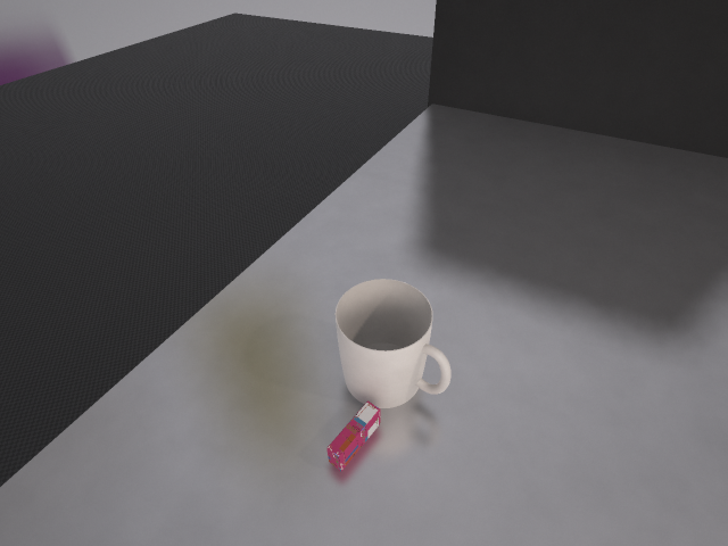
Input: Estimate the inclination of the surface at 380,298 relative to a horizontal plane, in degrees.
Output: ~89°
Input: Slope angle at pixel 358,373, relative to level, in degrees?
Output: ~88°
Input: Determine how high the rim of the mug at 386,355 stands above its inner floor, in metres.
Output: ~0.10 metres
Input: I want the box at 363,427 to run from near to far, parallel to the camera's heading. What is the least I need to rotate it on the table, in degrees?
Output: ~39°
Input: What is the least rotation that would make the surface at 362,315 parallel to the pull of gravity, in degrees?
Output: ~2°
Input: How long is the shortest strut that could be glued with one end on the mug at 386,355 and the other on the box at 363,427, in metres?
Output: ~0.01 metres
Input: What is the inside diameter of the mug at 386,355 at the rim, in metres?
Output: ~0.10 metres
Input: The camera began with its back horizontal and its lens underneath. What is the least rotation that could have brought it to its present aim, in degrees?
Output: ~48°
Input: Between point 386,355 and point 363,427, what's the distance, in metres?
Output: ~0.08 metres
